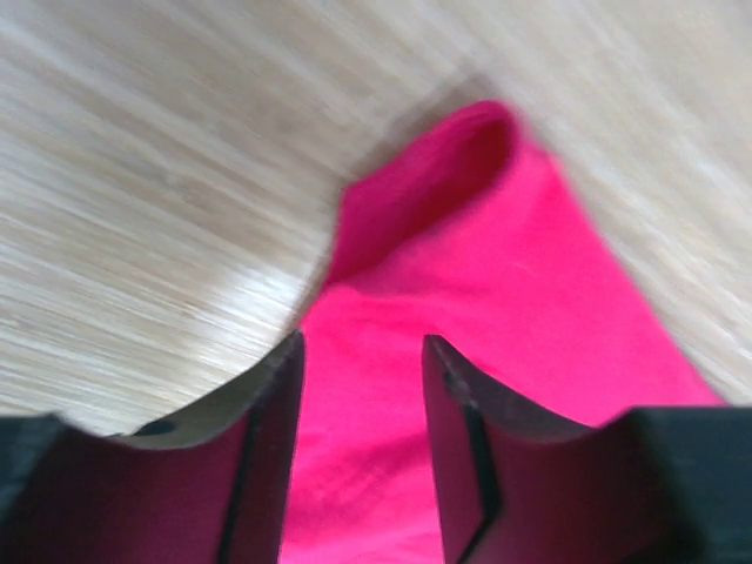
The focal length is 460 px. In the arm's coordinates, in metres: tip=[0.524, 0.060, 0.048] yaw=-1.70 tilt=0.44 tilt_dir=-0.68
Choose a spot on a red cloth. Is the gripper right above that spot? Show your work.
Red cloth: at (468, 243)
Going straight down, the gripper lands at: (348, 295)
Offset right in the picture ≈ 0.046 m
Offset up in the picture ≈ 0.017 m
Picture right, in the arm's axes = (cos(yaw), sin(yaw)) = (cos(-1.70), sin(-1.70)) = (-0.129, -0.992)
Picture up, in the arm's axes = (-sin(yaw), cos(yaw)) = (0.992, -0.129)
Move = offset right × picture right + offset up × picture up = 0.046 × (-0.129, -0.992) + 0.017 × (0.992, -0.129) = (0.011, -0.048) m
Target = tip + move = (0.524, 0.060) + (0.011, -0.048) = (0.535, 0.012) m
Length of the move = √(0.011² + (-0.048)²) = 0.049 m
Lined up (within 0.02 m)? 0.049 ≥ 0.02, so no
